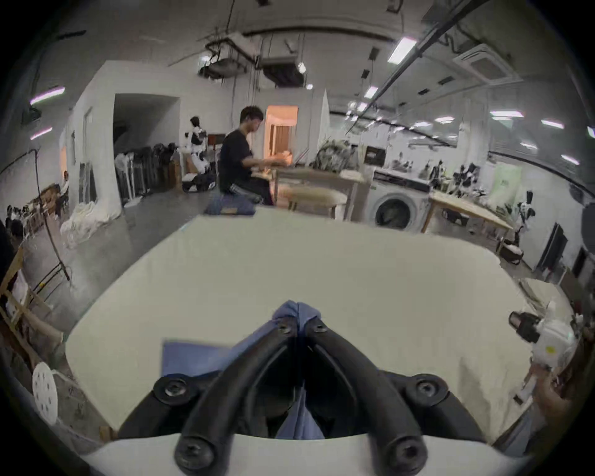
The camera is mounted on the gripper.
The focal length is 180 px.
> Estimate depth: the surface at <342, 264>. Answer in metres. A rough figure will do. Just the number.
0.6
> Roughly how far is the surface at <409, 107> from the surface at <342, 264> in the actual scene, in metres? A rough figure will do. Just the number.
9.1
> What's the range from the camera to the surface at <444, 271>, in metres? A rough figure will do. Just the number.
0.6
> Depth reading at the surface at <356, 102>, in metres? A rough figure will do. Just the number.
6.0
> From the camera's point of view, is the surface at <364, 158> more than 4 m away?
yes
> Compute the depth of the surface at <409, 107> in camera coordinates. Answer in metres. A rough figure will do. Just the number.
5.5
